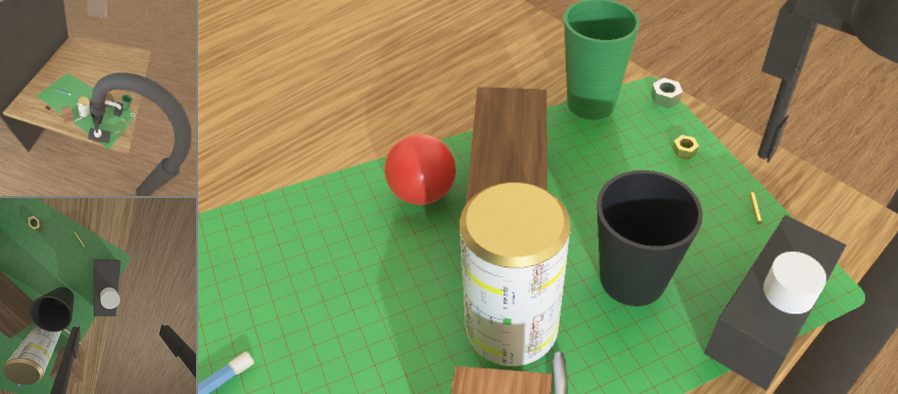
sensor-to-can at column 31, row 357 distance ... 179 mm
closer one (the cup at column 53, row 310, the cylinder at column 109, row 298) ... The cylinder
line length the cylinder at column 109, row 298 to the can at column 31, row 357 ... 166 mm
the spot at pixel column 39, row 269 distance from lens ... 234 mm
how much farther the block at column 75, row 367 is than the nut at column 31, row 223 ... 65 mm
